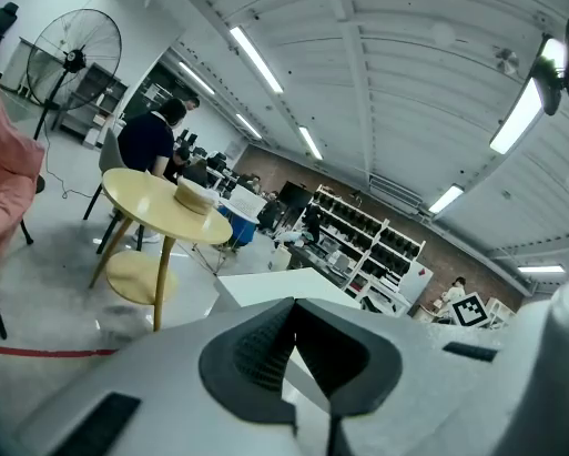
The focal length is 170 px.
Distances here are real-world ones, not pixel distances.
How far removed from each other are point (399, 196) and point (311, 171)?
2656 millimetres

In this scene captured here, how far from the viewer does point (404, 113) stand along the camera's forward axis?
164.6cm

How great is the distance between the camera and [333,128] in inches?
121.09

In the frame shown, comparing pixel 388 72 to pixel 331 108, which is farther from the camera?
pixel 331 108

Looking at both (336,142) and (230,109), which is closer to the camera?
(336,142)

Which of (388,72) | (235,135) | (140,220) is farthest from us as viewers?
(235,135)

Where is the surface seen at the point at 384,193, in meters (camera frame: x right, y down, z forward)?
(2.486, -0.838, 3.724)

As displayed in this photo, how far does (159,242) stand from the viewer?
1.47 metres

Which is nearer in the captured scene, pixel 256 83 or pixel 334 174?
pixel 256 83

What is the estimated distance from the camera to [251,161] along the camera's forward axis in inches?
221.53

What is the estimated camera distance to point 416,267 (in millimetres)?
3054

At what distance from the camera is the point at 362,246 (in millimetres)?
3695

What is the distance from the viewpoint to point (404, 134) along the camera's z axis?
2.00 metres

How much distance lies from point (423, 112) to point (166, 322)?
3.23 meters

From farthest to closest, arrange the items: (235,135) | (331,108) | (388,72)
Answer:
(235,135), (331,108), (388,72)

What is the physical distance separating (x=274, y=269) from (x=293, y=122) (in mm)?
3459

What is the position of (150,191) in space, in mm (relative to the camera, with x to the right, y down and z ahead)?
(-553, -143, 576)

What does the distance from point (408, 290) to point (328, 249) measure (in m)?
2.06

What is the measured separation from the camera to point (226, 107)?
4141 millimetres

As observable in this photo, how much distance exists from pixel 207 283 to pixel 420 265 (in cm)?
402.0

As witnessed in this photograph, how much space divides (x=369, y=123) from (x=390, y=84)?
833mm

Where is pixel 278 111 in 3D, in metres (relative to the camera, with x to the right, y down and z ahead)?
(-0.144, -2.638, 3.294)

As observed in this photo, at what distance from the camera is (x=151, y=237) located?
1.36 metres
